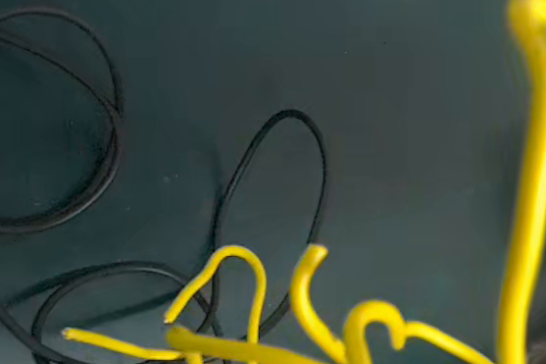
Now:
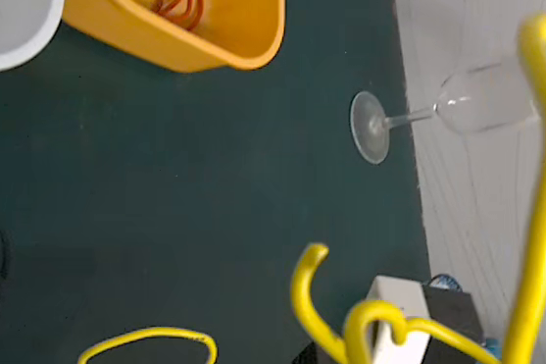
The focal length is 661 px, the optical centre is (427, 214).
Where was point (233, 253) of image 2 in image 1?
[391, 81]
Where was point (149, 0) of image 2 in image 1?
out of view
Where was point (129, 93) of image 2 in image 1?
out of view
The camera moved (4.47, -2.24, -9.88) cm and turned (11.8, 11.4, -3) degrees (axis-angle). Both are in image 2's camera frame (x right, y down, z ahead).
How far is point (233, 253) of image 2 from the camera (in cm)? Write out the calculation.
Same point in image 1: (391, 81)
Lens distortion: small, but non-square pixels can throw off triangulation
Estimated depth: about 47.8 cm
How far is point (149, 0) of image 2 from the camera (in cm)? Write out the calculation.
Same point in image 1: out of view, so can't triangulate
Estimated depth: about 43.6 cm
